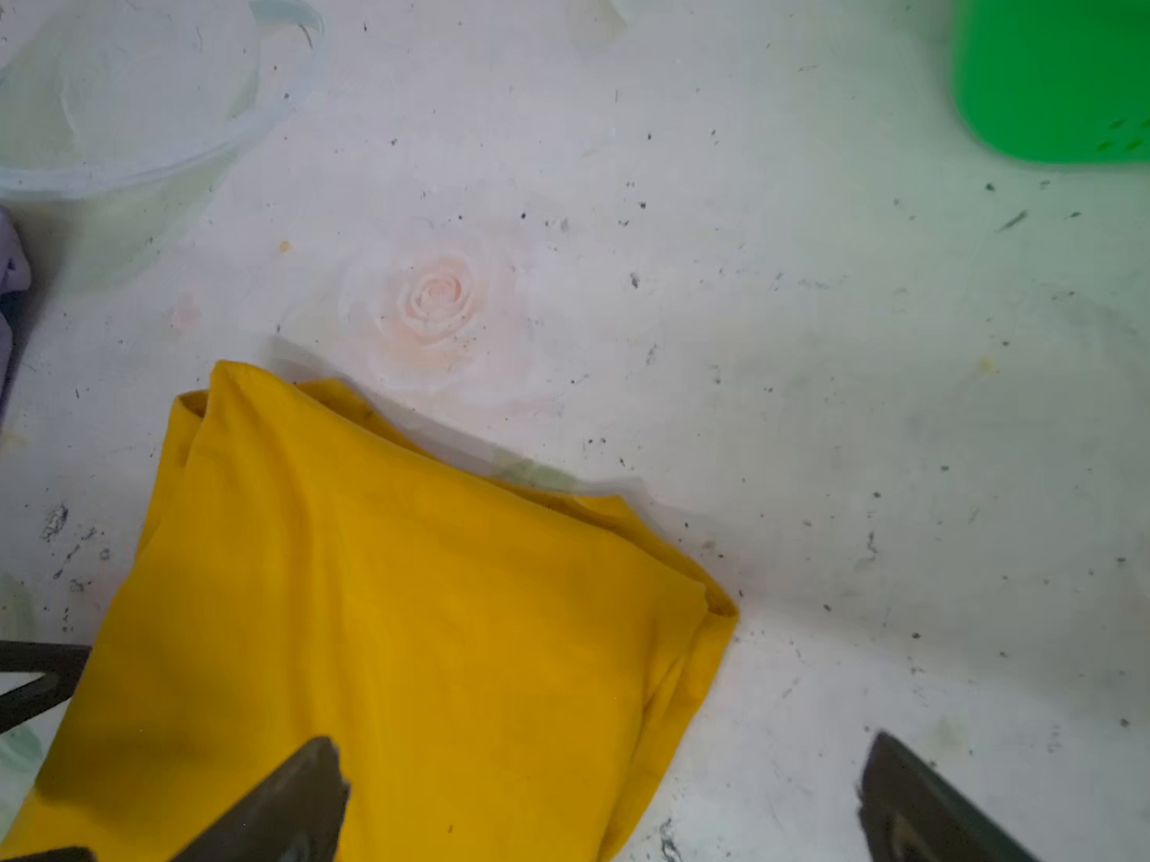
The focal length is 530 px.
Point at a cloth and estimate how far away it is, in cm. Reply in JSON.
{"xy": [397, 604], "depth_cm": 18.9}
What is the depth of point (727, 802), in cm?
17.7
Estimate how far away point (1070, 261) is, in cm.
17.9
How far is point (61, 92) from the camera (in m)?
0.305
